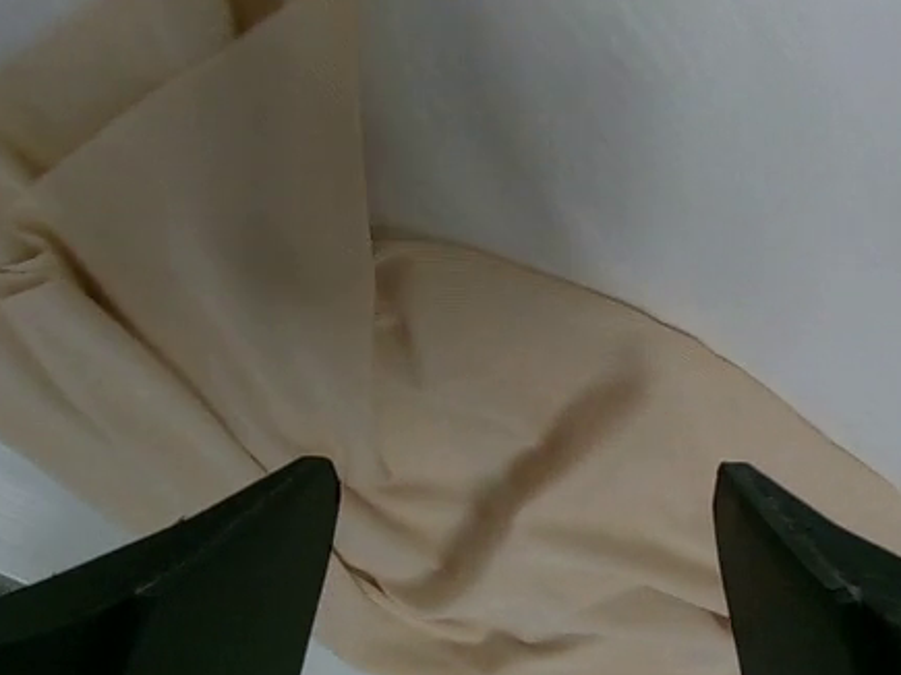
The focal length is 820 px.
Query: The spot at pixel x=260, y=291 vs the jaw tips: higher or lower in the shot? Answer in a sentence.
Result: The spot at pixel x=260, y=291 is higher in the shot.
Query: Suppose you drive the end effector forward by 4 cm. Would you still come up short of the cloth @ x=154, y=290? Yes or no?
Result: Yes
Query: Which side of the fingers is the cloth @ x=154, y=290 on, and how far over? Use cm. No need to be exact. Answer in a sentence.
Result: Seen from the wrist camera, the cloth @ x=154, y=290 is offset from the fingertips by 9 cm to the left.
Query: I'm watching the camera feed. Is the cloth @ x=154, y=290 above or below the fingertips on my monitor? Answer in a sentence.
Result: In the frame, the cloth @ x=154, y=290 is above the fingertips.
